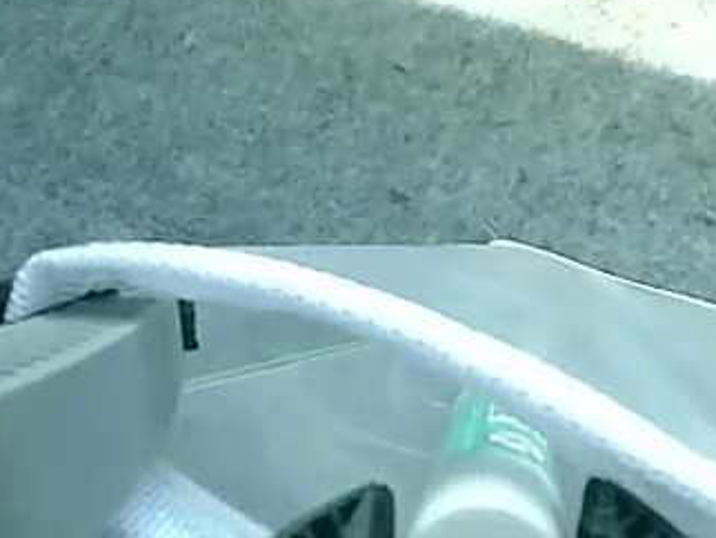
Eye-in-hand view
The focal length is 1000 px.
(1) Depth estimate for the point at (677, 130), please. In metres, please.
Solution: 0.338 metres
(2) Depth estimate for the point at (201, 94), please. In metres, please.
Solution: 0.426 metres
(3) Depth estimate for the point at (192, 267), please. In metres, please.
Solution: 0.135 metres
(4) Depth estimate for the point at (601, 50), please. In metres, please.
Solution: 0.362 metres
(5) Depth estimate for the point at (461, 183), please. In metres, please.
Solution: 0.363 metres
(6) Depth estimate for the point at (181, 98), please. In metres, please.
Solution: 0.429 metres
